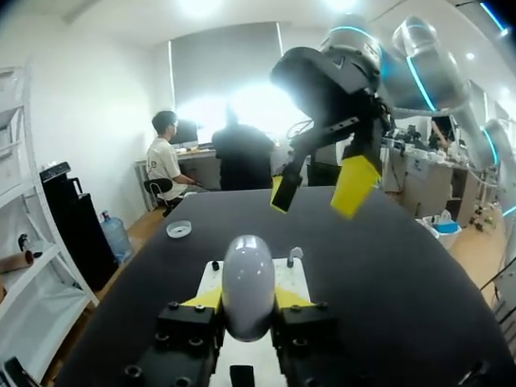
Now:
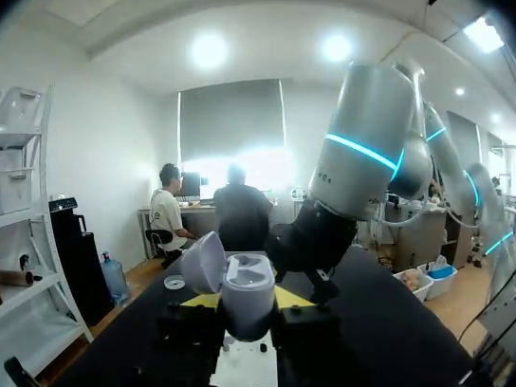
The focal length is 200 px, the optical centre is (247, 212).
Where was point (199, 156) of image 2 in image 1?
[195, 99]
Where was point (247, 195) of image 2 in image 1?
[247, 136]
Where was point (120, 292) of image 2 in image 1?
[123, 250]
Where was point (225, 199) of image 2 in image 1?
[224, 142]
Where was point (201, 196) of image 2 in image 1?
[199, 141]
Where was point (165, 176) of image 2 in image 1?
[160, 125]
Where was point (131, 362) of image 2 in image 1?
[136, 337]
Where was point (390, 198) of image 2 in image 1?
[395, 145]
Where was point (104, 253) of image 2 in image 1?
[103, 212]
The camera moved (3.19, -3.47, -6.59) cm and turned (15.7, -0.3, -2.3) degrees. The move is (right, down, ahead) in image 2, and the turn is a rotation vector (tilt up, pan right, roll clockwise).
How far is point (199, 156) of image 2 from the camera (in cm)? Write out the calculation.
Same point in image 1: (195, 99)
Lens distortion: too large to triangulate
Estimated depth ≈ 278.9 cm
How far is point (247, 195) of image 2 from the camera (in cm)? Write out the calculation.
Same point in image 1: (247, 136)
Lens distortion: small
Corrected for the turn = (247, 136) rotated by (-15.7, 0.3, 2.3) degrees = (250, 194)
Parallax in x = 250 - 247 = 3 px, too small to triangulate
Estimated depth ≈ 181.2 cm
